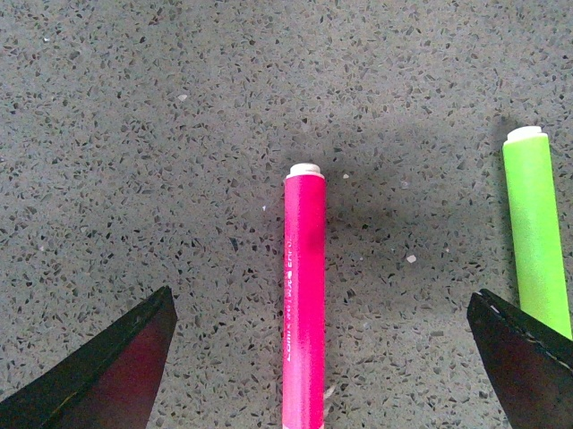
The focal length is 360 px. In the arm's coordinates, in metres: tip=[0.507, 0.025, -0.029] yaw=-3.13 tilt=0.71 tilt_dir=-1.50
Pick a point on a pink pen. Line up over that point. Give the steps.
Pink pen: at (305, 185)
Going straight down, the gripper lands at: (312, 296)
Gap right in the picture ~ -0.003 m
Gap up in the picture ~ 0.040 m
Picture right, in the arm's axes = (cos(yaw), sin(yaw)) = (cos(-3.13), sin(-3.13)) = (-1.000, -0.012)
Picture up, in the arm's axes = (-sin(yaw), cos(yaw)) = (0.012, -1.000)
Move = gap right * picture right + gap up * picture up = -0.003 * (-1.000, -0.012) + 0.040 * (0.012, -1.000) = (0.003, -0.040) m
New position = tip + move = (0.507, 0.025) + (0.003, -0.040) = (0.510, -0.015) m
Length of the move = sqrt(0.003**2 + (-0.040)**2) = 0.040 m
Already lined up (within 0.02 m)? 0.040 >= 0.02, so no
